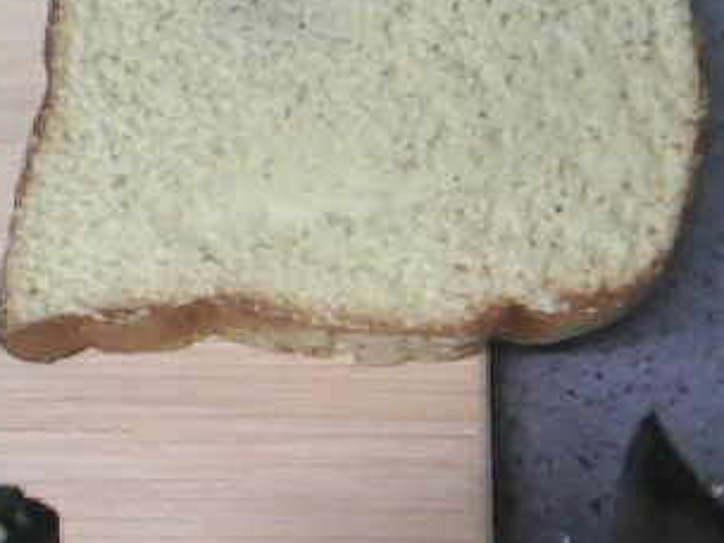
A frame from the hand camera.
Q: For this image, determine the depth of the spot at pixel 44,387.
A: Looks like 246 mm.
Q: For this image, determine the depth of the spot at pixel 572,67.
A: Looks like 247 mm.
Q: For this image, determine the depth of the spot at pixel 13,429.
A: Looks like 243 mm.
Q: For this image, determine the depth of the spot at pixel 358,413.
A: Looks like 240 mm.
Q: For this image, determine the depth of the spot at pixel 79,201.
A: Looks like 244 mm.
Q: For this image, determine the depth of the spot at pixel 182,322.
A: Looks like 238 mm.
